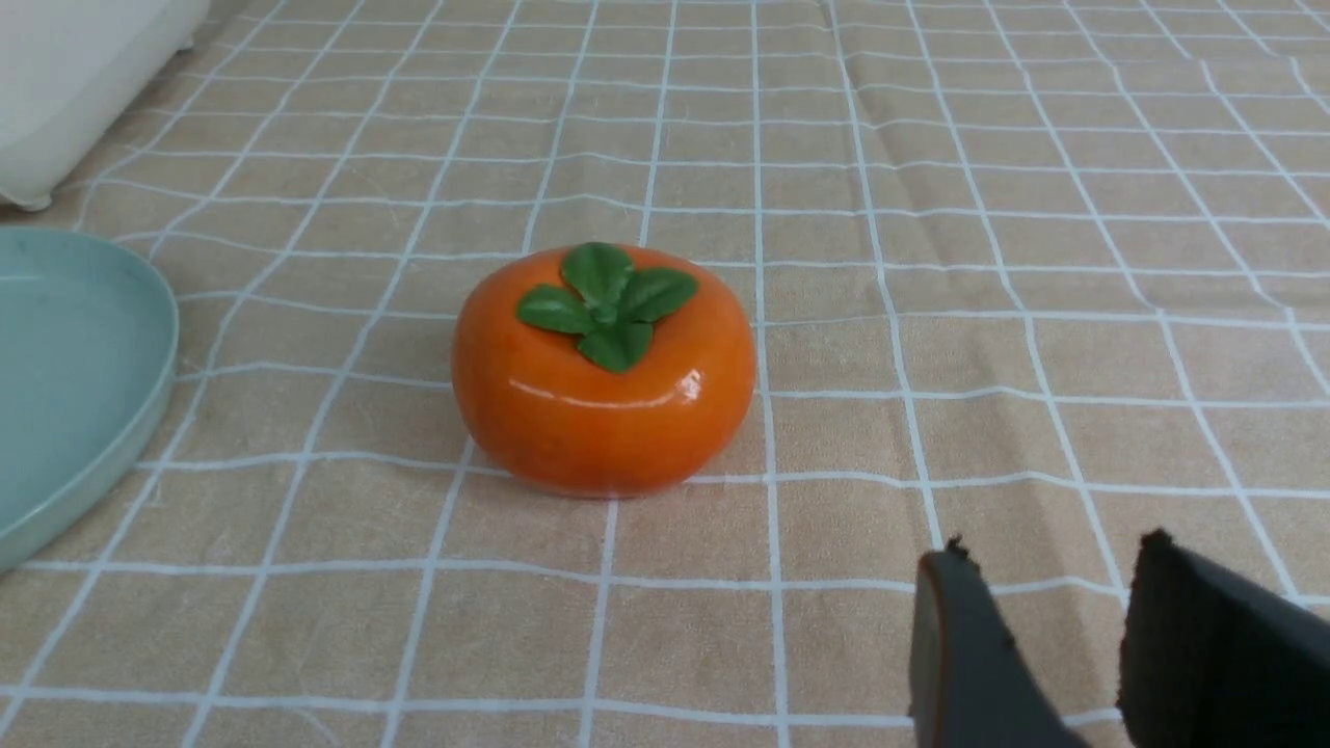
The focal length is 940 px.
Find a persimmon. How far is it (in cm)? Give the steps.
Position in the image: (603, 341)
Edges: (452, 369), (755, 369)
Size in the image = 755 - 452 = 303 px
Actual size: about 8.7 cm
Distance from the camera = focal length * actual size / size in the image = 940 * 8.7 / 303 = 27.0 cm
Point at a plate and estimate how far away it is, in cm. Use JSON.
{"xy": [89, 318], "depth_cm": 35.0}
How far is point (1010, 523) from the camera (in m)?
0.28
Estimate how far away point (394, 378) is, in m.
0.33
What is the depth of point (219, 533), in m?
0.28
